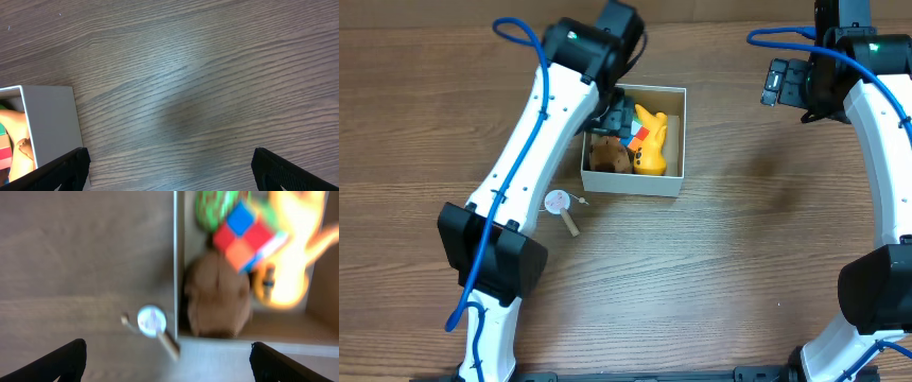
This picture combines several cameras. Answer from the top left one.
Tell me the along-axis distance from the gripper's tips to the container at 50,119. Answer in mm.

Approx. 133 millimetres

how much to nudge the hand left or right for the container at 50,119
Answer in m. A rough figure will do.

Left by 0.17 metres

